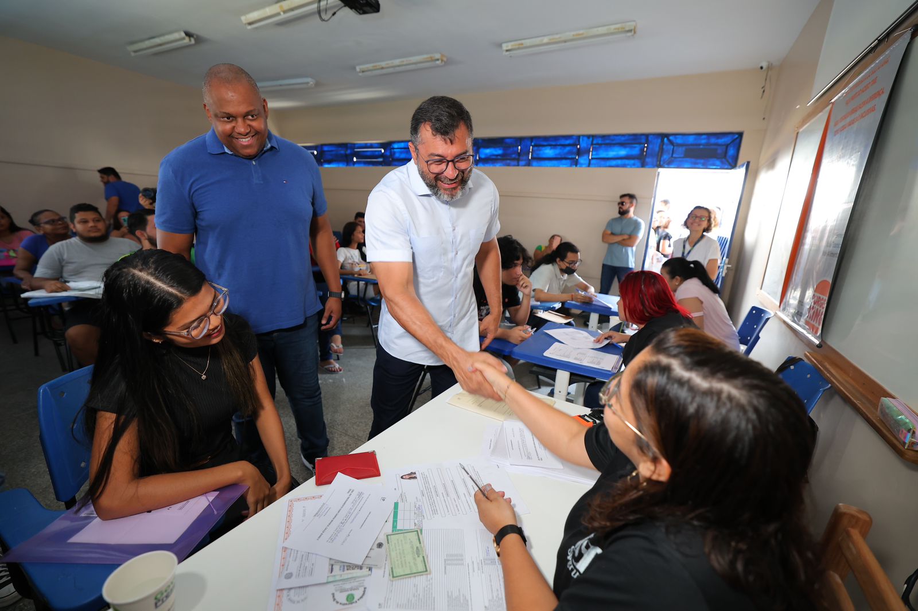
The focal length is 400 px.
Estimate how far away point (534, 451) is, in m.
1.19
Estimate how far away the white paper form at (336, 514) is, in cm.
88.8
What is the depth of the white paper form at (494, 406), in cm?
141.8
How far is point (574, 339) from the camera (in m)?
2.35
